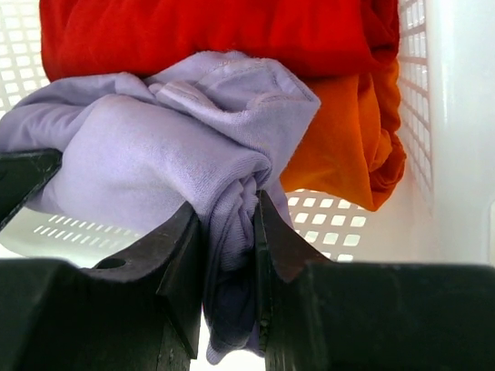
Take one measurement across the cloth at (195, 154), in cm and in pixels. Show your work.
Real size ≈ 10.7 cm
Edge pixels: (133, 229), (274, 61)
Apparent size = √((274 − 133)² + (229 − 61)²) = 219 px
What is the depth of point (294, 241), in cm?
8.9
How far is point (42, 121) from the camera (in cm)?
22.6
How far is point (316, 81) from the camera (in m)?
0.185
